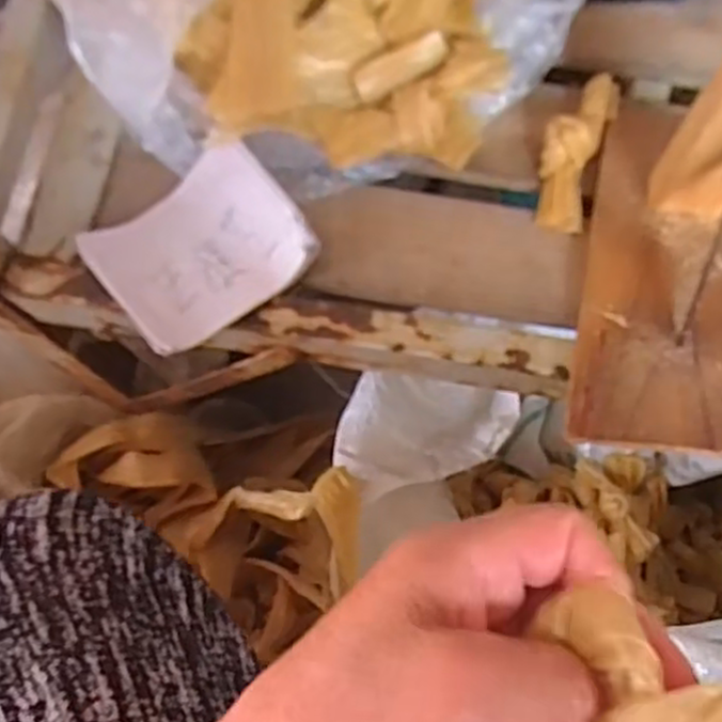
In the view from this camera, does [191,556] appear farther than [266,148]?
Yes

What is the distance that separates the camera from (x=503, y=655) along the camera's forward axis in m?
0.18

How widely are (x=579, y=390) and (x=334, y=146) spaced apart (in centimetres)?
16.3

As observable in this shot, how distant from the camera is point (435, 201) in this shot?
41.8 centimetres

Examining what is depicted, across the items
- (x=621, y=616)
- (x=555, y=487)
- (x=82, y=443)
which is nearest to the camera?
(x=621, y=616)

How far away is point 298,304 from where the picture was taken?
40.4cm

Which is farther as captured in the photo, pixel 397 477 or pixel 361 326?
pixel 397 477

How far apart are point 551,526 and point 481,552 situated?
0.02m

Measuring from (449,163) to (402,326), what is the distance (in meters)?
0.09

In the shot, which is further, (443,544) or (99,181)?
(99,181)

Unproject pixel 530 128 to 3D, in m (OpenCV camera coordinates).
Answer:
(0.089, -0.117, 0.420)

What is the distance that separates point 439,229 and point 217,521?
0.31 metres

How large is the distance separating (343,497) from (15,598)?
175mm

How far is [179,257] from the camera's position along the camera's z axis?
0.42 meters

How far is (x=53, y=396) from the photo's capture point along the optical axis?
610 mm

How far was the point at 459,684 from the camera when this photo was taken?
17.1 cm

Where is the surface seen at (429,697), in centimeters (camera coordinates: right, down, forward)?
(1.5, 7.6, 17.0)

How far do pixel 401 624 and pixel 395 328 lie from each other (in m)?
0.22

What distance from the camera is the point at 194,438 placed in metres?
0.62

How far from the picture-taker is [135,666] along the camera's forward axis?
346 millimetres

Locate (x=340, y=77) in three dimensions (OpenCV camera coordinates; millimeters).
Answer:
(-6, -134, 414)

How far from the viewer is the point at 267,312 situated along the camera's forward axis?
1.328 feet

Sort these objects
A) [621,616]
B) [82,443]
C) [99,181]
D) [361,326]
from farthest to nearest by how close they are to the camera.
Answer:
[82,443] → [99,181] → [361,326] → [621,616]
